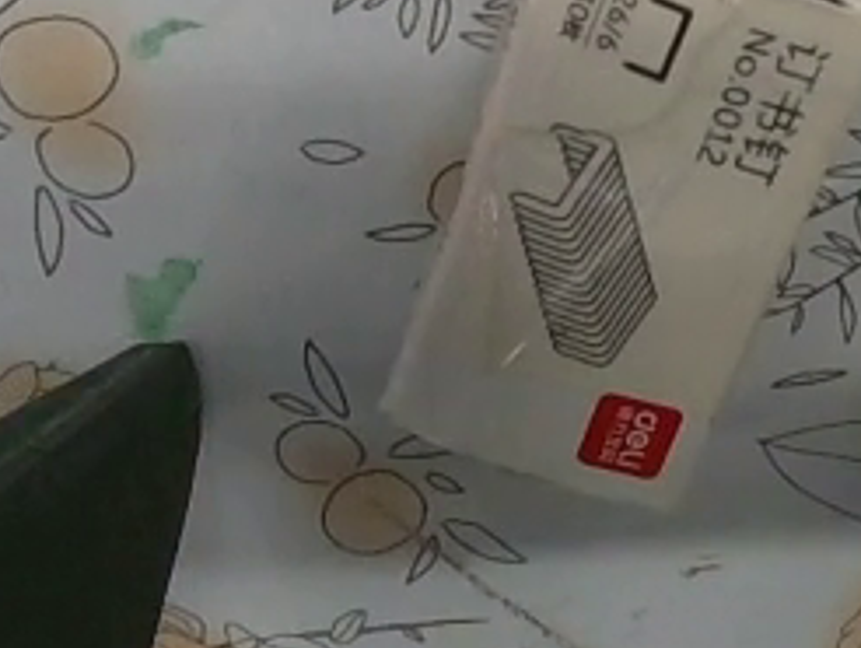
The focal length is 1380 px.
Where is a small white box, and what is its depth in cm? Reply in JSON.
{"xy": [687, 61], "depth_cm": 11.7}
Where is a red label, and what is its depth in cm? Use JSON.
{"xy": [631, 432], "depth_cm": 13.4}
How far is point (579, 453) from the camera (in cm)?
13.5
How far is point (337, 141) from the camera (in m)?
0.139
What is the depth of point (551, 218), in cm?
12.4
